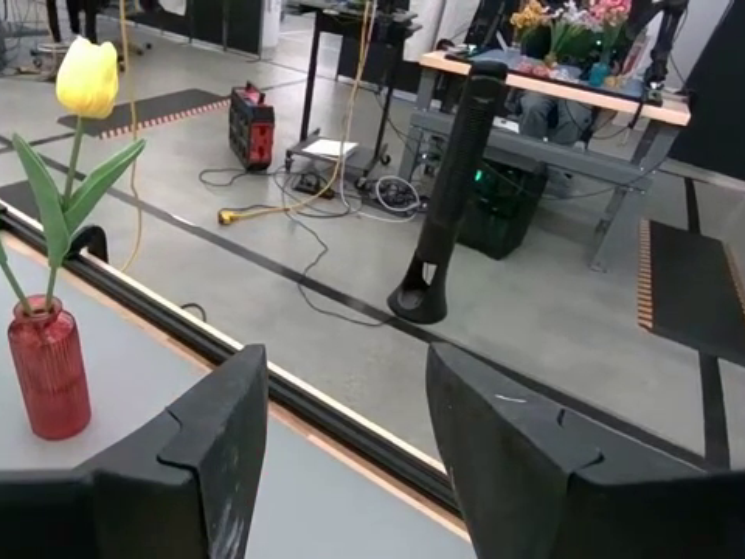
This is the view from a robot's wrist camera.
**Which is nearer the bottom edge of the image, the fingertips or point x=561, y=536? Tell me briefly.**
Point x=561, y=536 is nearer the bottom of the image than the fingertips.

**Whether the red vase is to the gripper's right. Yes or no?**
No

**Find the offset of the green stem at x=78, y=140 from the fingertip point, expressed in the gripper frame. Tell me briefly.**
The move is 16.1 centimeters left, 2.6 centimeters up and 25.4 centimeters forward.

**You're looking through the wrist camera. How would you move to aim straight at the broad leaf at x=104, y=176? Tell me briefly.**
Move the gripper 14.8 centimeters left and 0.1 centimeters up.

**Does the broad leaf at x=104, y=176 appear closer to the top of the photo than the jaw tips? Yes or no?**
Yes.

